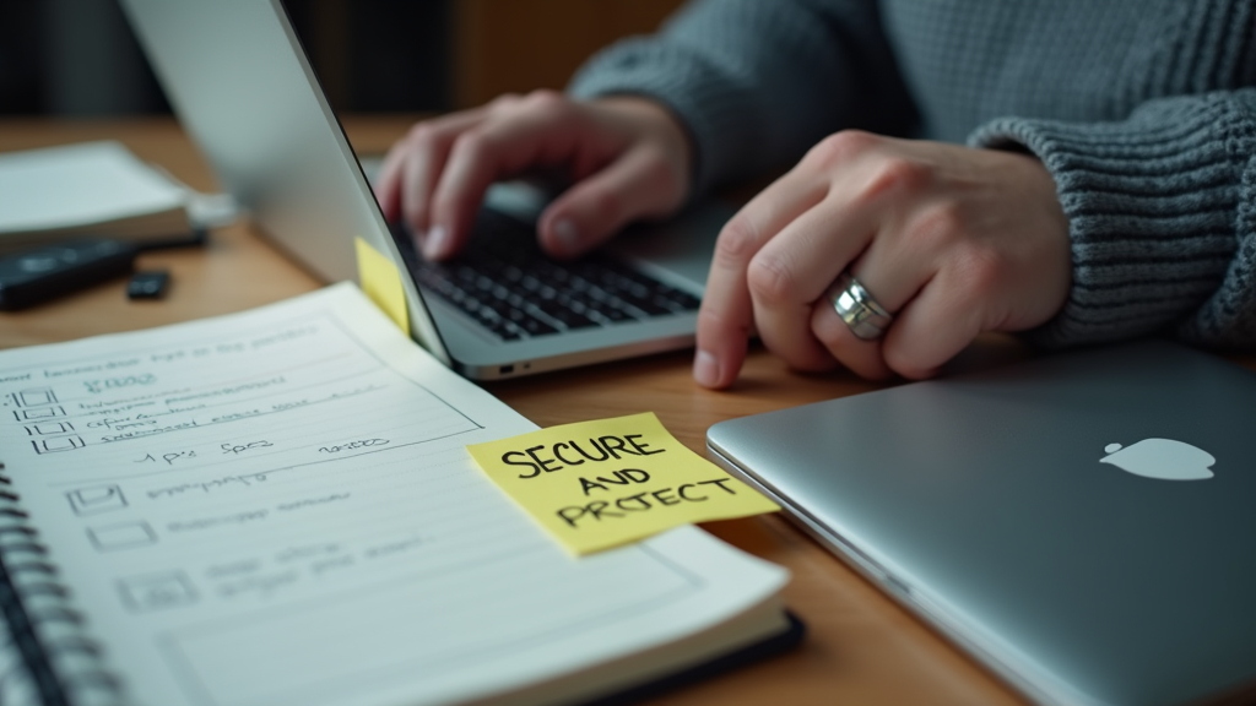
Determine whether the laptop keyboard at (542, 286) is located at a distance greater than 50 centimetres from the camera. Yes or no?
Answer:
Yes
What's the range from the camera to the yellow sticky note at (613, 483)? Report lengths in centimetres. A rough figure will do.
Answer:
47 centimetres
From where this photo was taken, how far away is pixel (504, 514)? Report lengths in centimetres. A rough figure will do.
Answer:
46 centimetres
